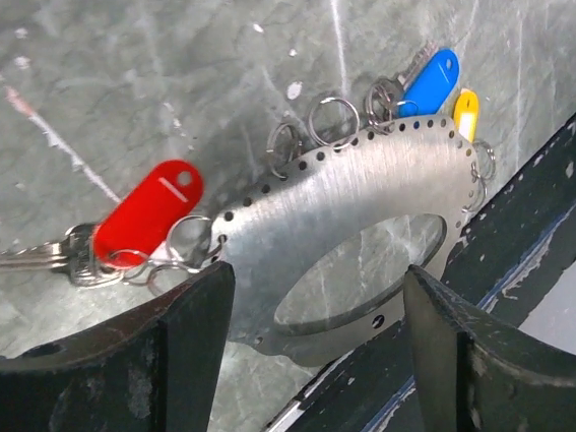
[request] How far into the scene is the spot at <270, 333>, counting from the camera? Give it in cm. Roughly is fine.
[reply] 22 centimetres
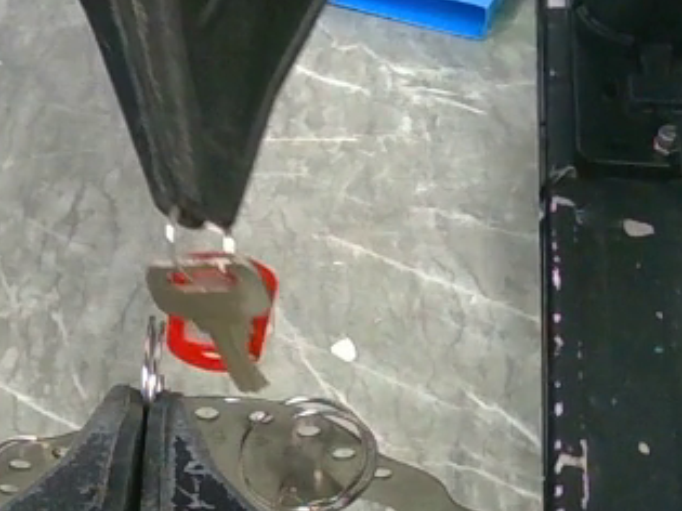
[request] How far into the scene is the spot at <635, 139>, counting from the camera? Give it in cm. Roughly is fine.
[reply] 42 centimetres
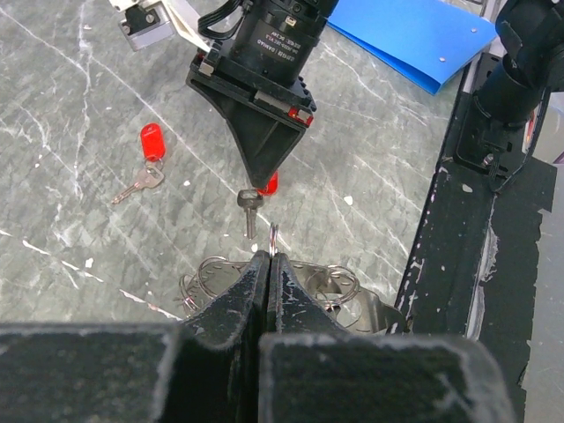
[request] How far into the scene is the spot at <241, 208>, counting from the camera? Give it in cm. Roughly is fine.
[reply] 37 centimetres
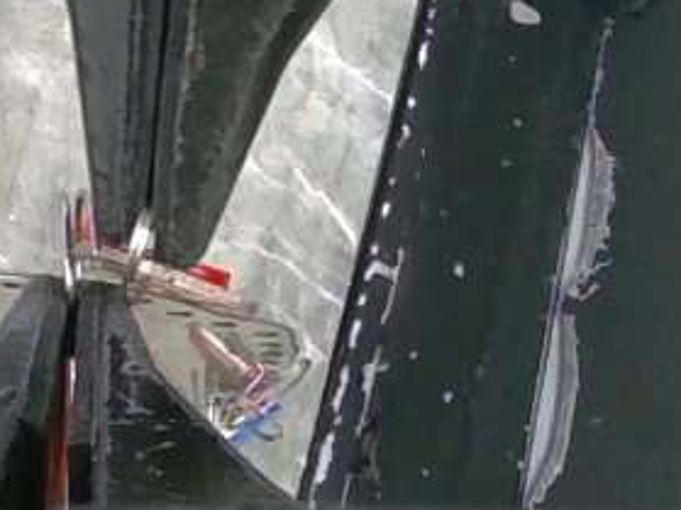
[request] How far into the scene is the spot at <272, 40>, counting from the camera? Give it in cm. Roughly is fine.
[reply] 10 centimetres
